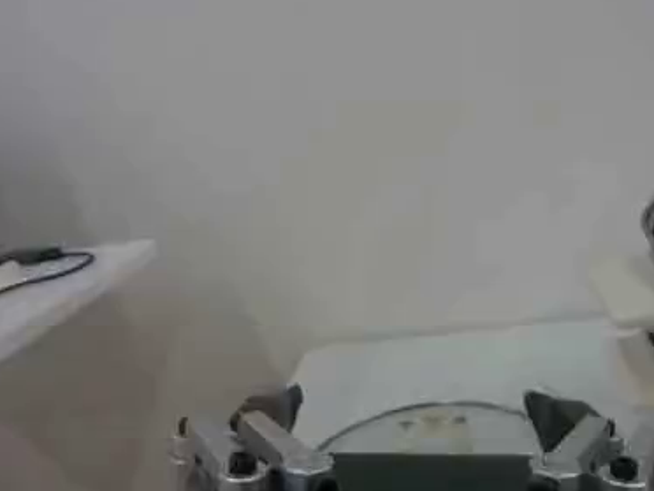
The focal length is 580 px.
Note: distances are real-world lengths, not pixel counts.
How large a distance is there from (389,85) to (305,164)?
5.88 inches

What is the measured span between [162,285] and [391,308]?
0.344 meters

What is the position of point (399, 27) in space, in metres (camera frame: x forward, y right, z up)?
(0.668, 0.086, 0.252)

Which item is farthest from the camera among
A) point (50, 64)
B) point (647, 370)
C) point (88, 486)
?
point (88, 486)

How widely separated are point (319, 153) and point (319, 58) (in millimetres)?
115

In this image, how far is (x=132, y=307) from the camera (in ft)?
3.001

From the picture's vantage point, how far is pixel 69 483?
1091 mm

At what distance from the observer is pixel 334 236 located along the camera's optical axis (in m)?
0.780

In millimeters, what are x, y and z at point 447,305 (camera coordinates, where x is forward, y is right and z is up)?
(765, 163, -80)

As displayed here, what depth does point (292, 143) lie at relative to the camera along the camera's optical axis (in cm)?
75.3

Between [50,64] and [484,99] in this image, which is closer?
[484,99]

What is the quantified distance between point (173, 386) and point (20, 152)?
16.15 inches

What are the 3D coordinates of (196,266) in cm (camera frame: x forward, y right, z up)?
(85.8, -18.5, -3.1)

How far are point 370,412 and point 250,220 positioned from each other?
315mm

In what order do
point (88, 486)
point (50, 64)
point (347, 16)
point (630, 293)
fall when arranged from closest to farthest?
point (630, 293), point (347, 16), point (50, 64), point (88, 486)

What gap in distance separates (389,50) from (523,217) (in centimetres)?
25.8

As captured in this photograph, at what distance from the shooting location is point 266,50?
28.46 inches

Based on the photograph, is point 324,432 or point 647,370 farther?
point 324,432

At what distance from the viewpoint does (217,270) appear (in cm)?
85.1

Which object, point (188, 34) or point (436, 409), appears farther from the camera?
point (188, 34)

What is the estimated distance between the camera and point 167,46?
0.758 meters

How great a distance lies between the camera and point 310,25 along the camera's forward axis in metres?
0.698

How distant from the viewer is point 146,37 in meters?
0.762
